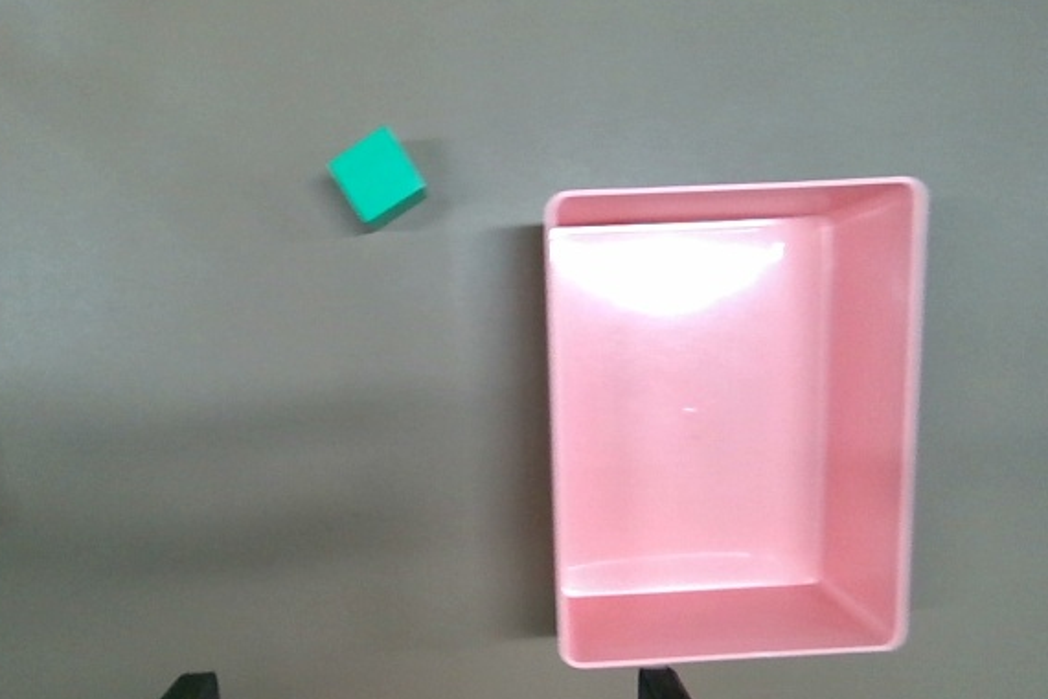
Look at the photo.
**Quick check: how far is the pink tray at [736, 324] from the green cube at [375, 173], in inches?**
11.7 inches.

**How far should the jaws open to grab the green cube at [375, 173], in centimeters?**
5.1 centimeters.

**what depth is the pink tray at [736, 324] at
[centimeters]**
55.6 centimeters.

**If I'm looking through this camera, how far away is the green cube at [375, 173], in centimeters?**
48.9 centimeters.

